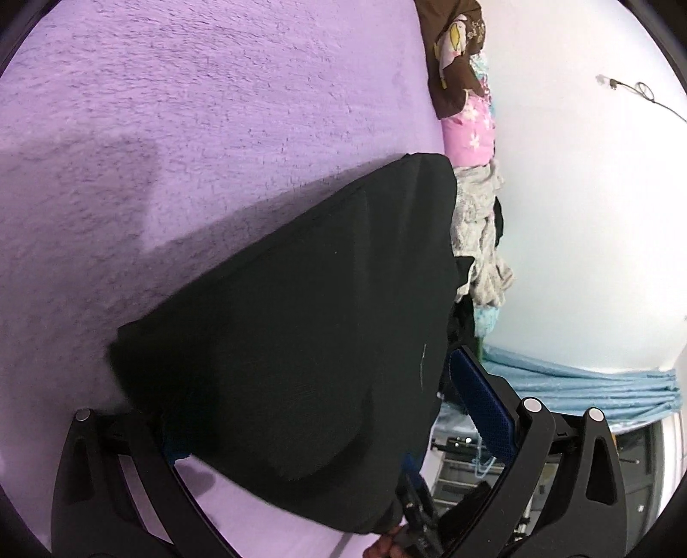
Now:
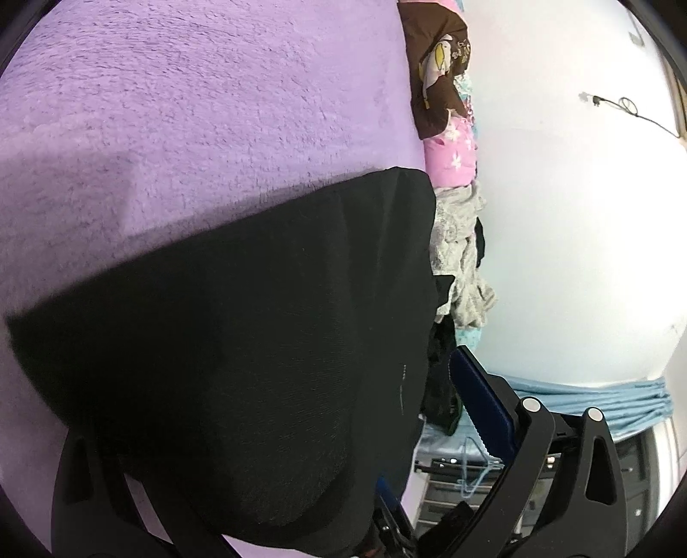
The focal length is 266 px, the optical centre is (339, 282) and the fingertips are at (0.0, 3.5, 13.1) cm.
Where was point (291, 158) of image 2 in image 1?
[321, 153]
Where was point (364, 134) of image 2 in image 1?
[385, 121]
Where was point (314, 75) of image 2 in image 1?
[338, 69]
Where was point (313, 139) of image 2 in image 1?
[340, 132]
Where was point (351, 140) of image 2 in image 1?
[375, 128]
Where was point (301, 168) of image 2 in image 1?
[330, 162]
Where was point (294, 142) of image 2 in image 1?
[323, 137]
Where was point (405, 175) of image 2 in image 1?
[427, 160]
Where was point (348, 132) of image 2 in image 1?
[371, 121]
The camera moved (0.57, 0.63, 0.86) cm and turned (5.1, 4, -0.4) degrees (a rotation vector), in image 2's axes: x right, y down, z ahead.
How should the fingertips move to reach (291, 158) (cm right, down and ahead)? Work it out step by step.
In image 1: (321, 153)
Lens distortion: small
With the camera's turn undone = (321, 153) rotated by (-5.1, -4, 0.4) degrees = (304, 180)
Disparity in y = 180 − 158 = 22 px
Pixels from centre = 180 − 282 = -102 px
Depth = (focal length × move down − pixels from centre × move ahead) ÷ disparity = (266 × 0.63 − (-102) × 0.86) ÷ 22 = (167.58 − (-87.72)) ÷ 22 = 255.3 ÷ 22 = 11.6 cm
Right of the camera ≈ -2.3 cm
Down from the camera ≈ -5.9 cm
From the fingertips = (right, down, depth) − fingertips = (-2.3, -5.9, 11.6) − (0.0, 3.5, 13.1) = (-2.3, -9.4, -1.5) cm
Between the fingers? no
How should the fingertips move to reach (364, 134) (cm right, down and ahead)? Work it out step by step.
In image 1: (385, 121)
Lens distortion: too large to triangulate
Depth by eye ≈ 20.8 cm
Right of the camera ≈ 2.2 cm
Down from the camera ≈ -13.0 cm
From the fingertips = (right, down, depth) − fingertips = (2.2, -13.0, 20.8) − (0.0, 3.5, 13.1) = (2.2, -16.5, 7.7) cm
Between the fingers? no
